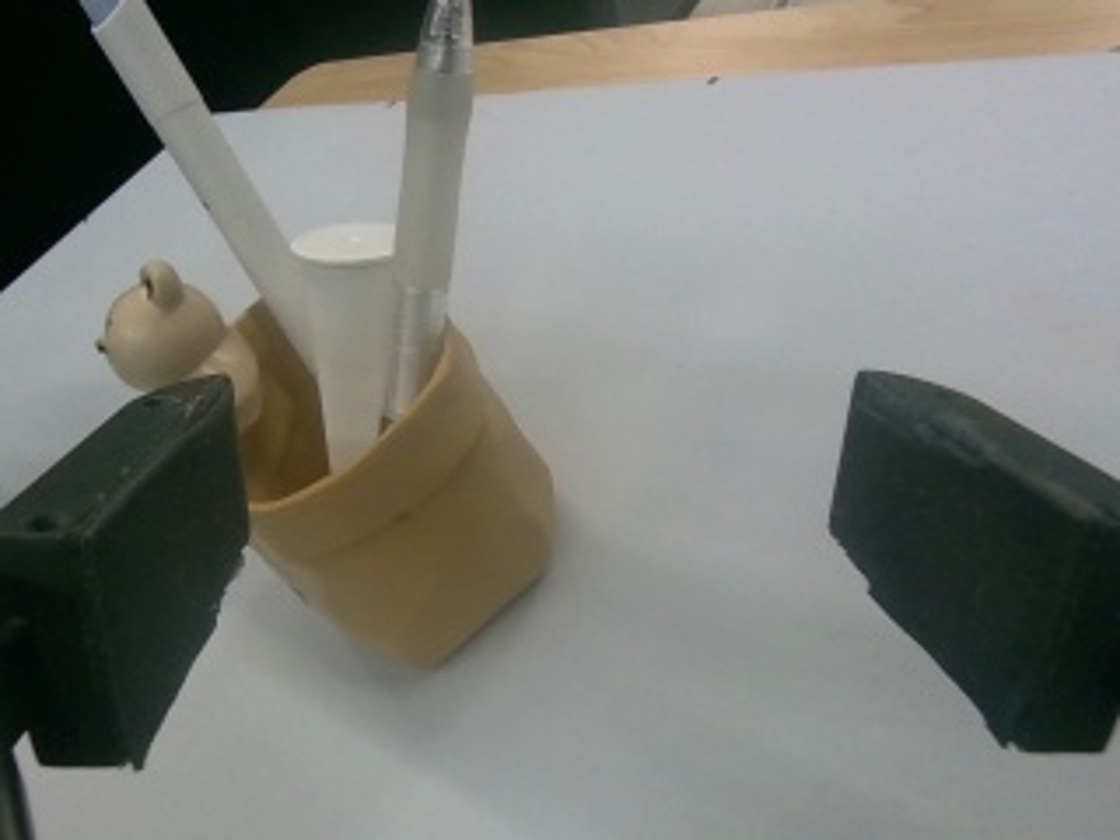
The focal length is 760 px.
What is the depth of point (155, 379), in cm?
16.9
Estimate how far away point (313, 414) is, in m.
0.21
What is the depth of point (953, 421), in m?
0.08
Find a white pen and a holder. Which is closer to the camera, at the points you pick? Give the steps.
White pen: pixel (439, 113), depth ≈ 13.4 cm
Holder: pixel (407, 540), depth ≈ 16.0 cm
Comparison: 13.4 < 16.0
Closer: white pen
